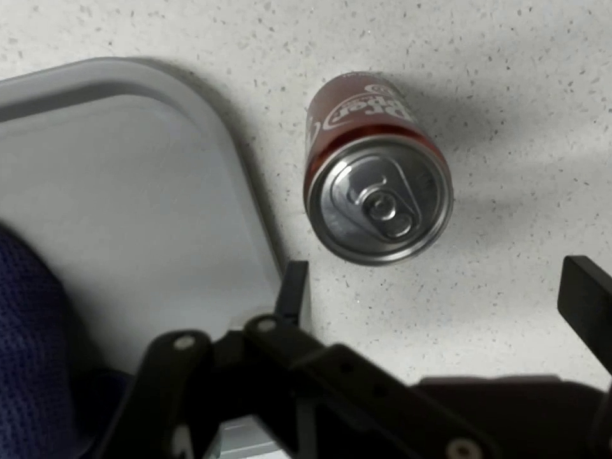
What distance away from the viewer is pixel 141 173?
27.4cm

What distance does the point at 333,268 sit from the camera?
30.7 centimetres

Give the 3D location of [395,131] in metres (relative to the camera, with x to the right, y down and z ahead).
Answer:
(0.030, -0.033, 0.153)

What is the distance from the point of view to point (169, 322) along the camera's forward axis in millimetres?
328

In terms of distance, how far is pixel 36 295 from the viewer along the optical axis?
28.7 centimetres

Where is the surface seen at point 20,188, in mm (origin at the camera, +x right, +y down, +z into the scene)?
(-161, -23, 279)

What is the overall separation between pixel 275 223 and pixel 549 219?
17.6cm

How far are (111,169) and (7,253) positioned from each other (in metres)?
0.078

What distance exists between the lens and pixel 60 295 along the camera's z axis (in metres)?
0.308

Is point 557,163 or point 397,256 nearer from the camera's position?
point 397,256

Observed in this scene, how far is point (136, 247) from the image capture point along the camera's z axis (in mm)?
298

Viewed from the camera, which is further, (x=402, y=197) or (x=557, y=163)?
(x=557, y=163)

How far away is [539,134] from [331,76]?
0.413ft

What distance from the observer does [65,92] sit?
0.241 metres

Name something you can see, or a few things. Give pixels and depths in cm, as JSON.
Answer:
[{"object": "tray", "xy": [146, 166], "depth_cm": 27.2}, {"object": "Dr Pepper can", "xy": [375, 185], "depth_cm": 15.7}]

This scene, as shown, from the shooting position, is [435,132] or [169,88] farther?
[435,132]

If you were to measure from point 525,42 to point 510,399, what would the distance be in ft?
0.702

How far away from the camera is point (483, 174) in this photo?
0.896 ft
